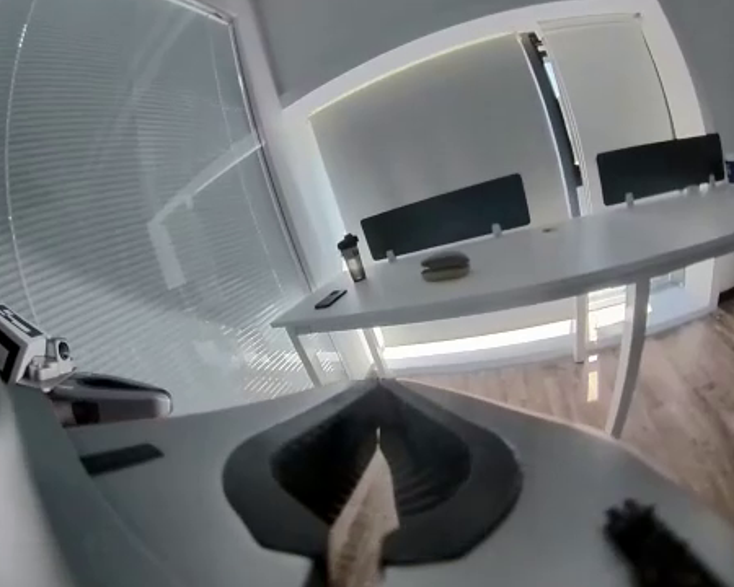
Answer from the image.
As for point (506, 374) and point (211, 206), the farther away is point (506, 374).
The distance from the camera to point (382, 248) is 1265 millimeters.
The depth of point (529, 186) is 1032 millimeters.
